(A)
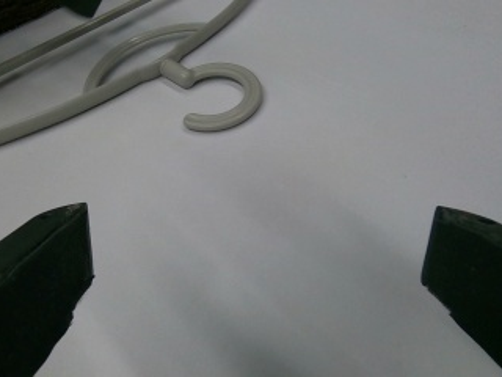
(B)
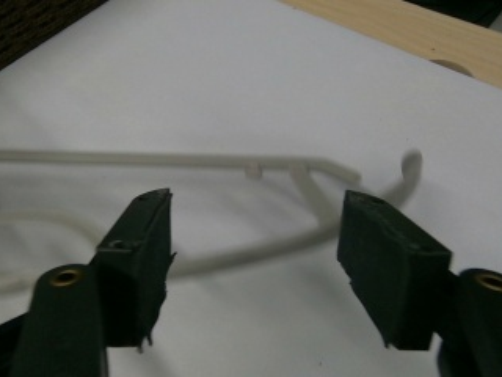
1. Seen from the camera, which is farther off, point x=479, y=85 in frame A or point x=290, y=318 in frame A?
Point x=479, y=85 in frame A.
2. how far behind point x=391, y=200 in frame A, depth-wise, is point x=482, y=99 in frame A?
0.042 meters.
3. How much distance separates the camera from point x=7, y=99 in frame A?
0.247 meters.
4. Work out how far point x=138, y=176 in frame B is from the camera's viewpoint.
0.247 meters.
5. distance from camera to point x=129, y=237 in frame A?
0.170 meters.
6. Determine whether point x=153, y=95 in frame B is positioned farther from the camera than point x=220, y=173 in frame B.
Yes.
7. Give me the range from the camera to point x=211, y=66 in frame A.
0.250 meters.
